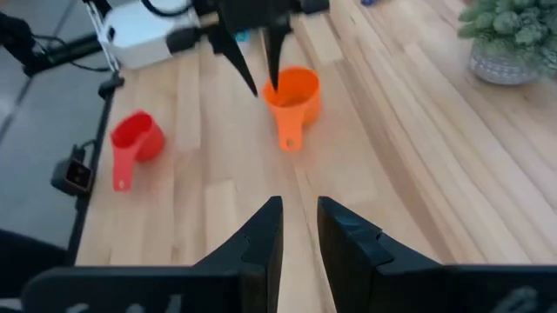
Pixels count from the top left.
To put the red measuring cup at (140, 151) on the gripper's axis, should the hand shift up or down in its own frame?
Down.
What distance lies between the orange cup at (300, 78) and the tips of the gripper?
Approximately 33.5 cm.
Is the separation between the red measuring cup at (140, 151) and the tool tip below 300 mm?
no
